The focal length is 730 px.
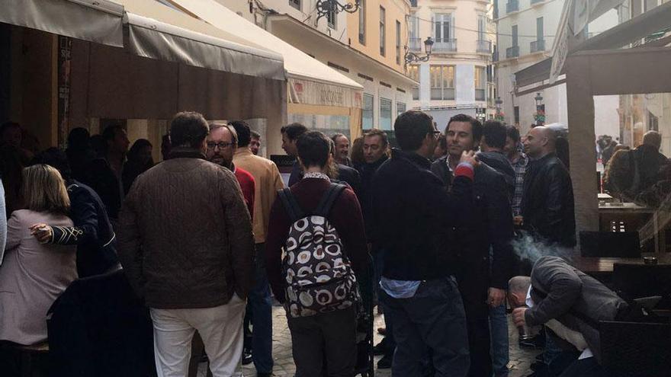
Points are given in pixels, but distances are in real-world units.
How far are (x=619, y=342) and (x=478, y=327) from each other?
53.0 inches

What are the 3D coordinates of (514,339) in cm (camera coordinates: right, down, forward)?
(173, 146, 704)

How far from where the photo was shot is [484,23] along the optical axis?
6228cm

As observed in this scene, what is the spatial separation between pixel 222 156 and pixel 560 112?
4003 centimetres

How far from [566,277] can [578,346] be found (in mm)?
421

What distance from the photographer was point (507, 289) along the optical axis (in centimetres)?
450

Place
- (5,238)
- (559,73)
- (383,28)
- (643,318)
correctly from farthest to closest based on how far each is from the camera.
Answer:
(383,28) → (559,73) → (5,238) → (643,318)

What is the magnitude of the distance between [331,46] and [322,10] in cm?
118

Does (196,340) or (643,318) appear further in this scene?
(196,340)

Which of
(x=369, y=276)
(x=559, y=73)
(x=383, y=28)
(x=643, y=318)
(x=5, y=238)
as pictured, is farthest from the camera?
(x=383, y=28)

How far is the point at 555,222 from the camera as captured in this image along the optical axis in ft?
19.8

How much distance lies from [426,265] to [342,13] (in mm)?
18350

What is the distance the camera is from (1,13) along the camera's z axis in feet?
12.5

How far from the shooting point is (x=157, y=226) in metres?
4.06

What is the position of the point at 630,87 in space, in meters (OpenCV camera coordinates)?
(2.49, -0.86, 6.15)

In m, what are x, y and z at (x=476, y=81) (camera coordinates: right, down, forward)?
(12.06, -9.17, 62.06)

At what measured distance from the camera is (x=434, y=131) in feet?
14.8

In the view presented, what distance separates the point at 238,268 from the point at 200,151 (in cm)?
71

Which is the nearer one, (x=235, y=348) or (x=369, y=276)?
(x=235, y=348)

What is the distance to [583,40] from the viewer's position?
745 centimetres

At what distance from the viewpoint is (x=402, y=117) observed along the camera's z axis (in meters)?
4.37

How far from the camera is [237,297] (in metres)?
4.30

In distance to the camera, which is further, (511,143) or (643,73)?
(511,143)
